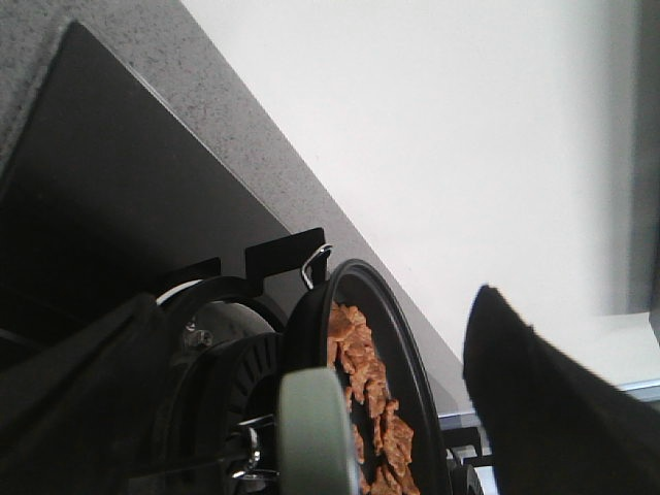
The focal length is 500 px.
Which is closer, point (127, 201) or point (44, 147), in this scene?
point (44, 147)

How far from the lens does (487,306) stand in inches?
4.11

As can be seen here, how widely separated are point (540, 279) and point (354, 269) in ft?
1.65

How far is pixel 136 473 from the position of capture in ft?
0.53

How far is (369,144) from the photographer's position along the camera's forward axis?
454 mm

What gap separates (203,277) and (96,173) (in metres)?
0.08

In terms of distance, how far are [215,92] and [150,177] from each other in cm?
11.3

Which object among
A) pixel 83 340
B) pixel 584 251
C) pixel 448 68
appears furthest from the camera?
pixel 584 251

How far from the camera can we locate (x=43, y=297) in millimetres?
190

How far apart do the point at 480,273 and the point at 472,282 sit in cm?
2.6

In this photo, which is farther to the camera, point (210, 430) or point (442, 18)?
point (442, 18)

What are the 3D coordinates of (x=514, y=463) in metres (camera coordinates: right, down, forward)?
(0.031, 0.041, 0.087)

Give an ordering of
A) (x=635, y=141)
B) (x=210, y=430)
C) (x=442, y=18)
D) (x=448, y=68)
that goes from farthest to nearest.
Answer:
(x=635, y=141) > (x=448, y=68) > (x=442, y=18) > (x=210, y=430)

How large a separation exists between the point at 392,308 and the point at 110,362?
0.23m

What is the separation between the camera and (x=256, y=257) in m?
0.29

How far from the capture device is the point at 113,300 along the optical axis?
0.22m

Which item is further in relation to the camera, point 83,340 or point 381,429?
point 381,429

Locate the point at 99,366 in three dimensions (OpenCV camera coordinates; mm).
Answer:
(-35, 22, 78)

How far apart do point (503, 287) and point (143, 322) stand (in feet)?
2.19

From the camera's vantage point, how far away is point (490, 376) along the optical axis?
0.319 ft

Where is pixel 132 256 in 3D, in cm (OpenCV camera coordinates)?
(-9.3, 1.5, 23.8)

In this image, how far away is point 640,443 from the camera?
6.5 cm

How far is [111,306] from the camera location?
21.9cm
